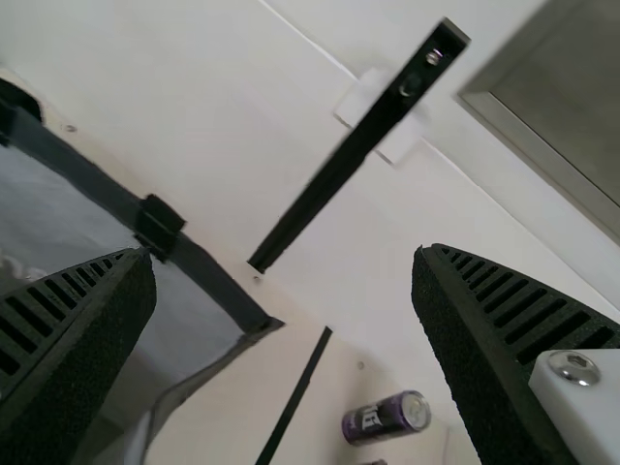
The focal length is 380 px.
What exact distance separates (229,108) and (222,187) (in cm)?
14.2

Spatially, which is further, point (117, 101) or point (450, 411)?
point (450, 411)

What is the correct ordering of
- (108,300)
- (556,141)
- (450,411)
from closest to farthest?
(108,300), (556,141), (450,411)

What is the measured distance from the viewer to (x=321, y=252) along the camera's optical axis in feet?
2.080

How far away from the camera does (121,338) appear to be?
0.095 metres

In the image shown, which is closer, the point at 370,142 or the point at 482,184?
the point at 370,142

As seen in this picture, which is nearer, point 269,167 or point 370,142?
point 370,142

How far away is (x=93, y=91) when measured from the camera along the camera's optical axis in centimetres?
63.6

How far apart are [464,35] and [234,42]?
281 millimetres

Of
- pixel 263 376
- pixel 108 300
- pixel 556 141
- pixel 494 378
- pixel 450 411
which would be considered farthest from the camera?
pixel 450 411

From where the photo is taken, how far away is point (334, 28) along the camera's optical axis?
55.6cm

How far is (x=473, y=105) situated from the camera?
56.2cm

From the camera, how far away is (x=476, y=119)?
1.892ft

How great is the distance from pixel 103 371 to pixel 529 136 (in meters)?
0.617

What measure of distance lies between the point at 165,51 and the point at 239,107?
13.3 cm

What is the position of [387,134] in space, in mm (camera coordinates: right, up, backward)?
(94, 120, -468)

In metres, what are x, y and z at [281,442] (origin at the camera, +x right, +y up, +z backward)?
(-0.044, -0.319, -0.574)

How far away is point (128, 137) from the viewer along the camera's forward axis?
66.5 cm

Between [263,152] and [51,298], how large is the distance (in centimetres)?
50.1

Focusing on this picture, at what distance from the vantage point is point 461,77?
0.545 meters

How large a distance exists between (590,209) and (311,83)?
0.464m

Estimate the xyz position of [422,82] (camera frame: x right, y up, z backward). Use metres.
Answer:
(0.122, 0.163, -0.413)

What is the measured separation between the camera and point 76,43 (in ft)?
1.944
